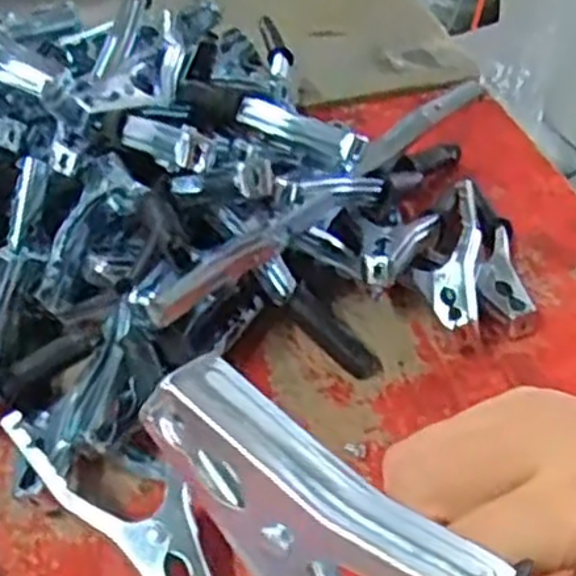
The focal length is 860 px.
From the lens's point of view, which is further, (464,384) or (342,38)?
(342,38)

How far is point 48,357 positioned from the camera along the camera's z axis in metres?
0.473

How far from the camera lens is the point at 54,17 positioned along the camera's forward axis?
66.8 centimetres

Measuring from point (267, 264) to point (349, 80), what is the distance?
0.396 meters

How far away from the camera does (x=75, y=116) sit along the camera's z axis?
570 mm

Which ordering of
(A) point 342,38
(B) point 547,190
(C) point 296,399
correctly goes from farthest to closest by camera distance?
(A) point 342,38, (B) point 547,190, (C) point 296,399

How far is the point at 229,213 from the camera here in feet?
1.658

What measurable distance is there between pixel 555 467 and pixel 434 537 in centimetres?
3.5

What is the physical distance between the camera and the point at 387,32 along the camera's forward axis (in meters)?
0.856

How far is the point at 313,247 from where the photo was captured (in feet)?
1.782

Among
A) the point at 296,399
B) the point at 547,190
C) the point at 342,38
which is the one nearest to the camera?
the point at 296,399

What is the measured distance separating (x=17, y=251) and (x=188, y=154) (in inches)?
4.91

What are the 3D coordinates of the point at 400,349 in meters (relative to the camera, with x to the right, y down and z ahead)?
(0.068, 0.037, 0.514)

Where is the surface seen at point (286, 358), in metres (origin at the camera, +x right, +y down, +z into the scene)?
(0.000, 0.042, 0.513)

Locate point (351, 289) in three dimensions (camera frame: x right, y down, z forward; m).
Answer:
(0.042, 0.001, 0.549)

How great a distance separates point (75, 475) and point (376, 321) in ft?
0.651

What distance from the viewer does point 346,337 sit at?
49.6 cm

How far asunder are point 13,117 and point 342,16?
433 mm

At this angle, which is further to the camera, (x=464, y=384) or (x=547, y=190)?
(x=547, y=190)

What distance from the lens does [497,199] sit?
2.078 feet

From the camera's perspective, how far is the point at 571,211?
608 mm

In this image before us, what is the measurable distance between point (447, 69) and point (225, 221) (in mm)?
385
